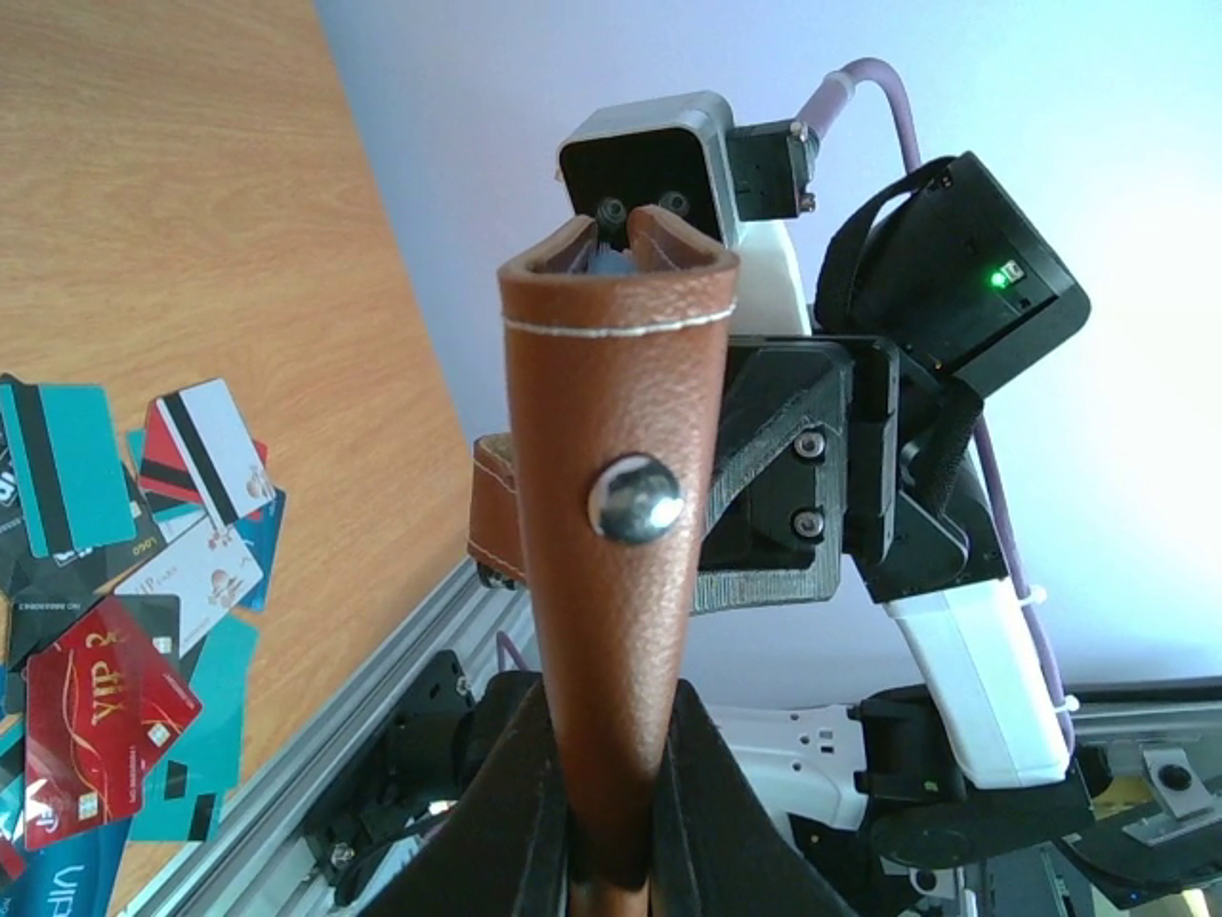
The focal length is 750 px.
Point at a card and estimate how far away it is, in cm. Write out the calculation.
Location: (58, 425)
Edges: (49, 387), (85, 549)
Size in pixels = sqrt((85 - 49)^2 + (549 - 387)^2) = 166 px
Physical size ≈ 8.5 cm
Depth = focal length * physical size / size in pixels = 750 * 8.5 / 166 = 38.4 cm
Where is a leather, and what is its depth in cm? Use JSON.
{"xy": [613, 358], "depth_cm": 5.1}
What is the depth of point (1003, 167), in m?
0.593
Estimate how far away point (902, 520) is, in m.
0.275
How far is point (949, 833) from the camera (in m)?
0.415
